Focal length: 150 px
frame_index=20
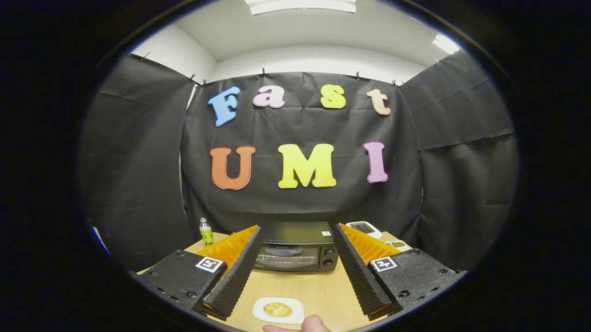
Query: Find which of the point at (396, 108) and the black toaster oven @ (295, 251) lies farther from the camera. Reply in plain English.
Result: The point at (396, 108).
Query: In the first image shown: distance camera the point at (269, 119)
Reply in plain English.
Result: It's roughly 93.2 cm from the lens.
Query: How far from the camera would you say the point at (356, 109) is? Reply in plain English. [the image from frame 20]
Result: 95.9 cm or so.
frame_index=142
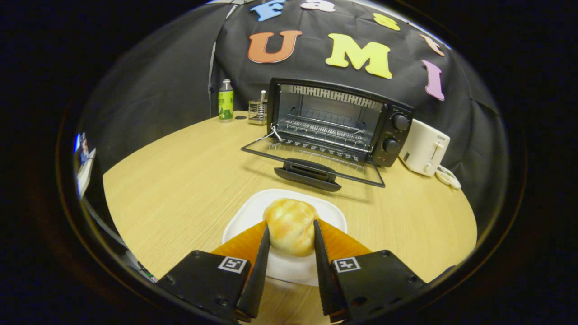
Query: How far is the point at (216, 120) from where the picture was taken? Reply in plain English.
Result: It's about 56.8 cm away.
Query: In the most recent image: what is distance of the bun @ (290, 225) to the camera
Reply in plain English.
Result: Close to 11.7 cm.
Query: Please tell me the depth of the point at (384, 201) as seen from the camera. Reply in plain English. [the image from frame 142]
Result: That's 21.4 cm.
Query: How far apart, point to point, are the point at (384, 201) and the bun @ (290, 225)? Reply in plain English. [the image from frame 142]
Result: It comes to 19.1 cm.
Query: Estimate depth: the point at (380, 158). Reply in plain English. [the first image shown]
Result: 88.3 cm.
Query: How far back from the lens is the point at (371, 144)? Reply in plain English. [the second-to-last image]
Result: It's about 89.7 cm away.
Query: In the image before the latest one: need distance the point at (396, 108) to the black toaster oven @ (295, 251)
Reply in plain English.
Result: Estimated: 130.6 cm.
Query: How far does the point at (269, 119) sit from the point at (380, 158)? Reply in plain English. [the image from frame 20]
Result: Close to 79.8 cm.
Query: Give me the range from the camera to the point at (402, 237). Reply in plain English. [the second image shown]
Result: That's 13.8 cm.
